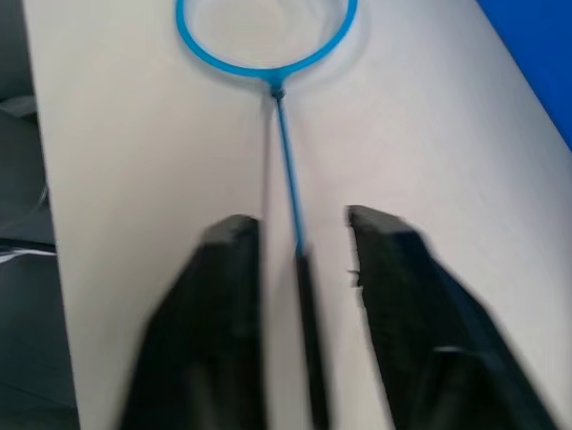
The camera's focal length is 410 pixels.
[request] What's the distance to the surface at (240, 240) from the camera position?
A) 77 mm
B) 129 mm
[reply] A
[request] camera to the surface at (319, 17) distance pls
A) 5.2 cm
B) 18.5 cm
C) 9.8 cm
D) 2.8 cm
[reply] B
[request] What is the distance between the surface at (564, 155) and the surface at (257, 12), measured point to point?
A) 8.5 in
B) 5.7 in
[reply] B
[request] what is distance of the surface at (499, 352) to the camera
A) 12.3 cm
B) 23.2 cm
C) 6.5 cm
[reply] C
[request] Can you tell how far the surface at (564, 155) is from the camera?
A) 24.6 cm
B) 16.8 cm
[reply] B
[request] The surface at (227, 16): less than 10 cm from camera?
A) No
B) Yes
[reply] A
